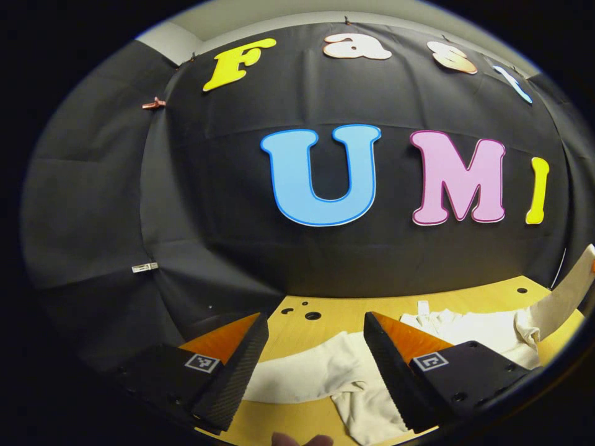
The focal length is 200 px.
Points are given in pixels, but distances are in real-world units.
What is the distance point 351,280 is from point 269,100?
2.349ft

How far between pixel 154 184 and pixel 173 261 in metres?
0.318

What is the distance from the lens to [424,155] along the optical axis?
1.454ft

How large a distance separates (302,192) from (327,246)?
20.0cm

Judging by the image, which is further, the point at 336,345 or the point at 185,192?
the point at 185,192

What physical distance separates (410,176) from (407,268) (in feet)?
1.096

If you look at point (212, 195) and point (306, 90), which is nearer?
point (306, 90)

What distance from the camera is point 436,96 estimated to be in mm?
379

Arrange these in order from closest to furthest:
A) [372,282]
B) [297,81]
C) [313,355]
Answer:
[313,355] < [297,81] < [372,282]

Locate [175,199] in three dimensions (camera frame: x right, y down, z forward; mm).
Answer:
(-442, -97, 618)

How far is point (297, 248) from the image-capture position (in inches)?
24.47

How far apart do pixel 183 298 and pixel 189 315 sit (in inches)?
3.12

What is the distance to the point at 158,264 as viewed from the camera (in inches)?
21.95

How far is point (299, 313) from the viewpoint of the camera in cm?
59.2

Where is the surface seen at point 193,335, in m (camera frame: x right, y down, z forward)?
(-0.406, 0.469, 0.556)

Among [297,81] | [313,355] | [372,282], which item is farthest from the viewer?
[372,282]

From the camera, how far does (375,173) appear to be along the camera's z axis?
0.500 m

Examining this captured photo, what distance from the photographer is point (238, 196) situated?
1.983 ft

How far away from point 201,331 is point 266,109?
2.917ft

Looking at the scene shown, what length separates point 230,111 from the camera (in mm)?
526

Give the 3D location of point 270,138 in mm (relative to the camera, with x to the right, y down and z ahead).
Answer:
(-82, -278, 526)

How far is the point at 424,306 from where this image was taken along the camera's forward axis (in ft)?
1.650

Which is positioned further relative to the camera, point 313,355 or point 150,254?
point 150,254
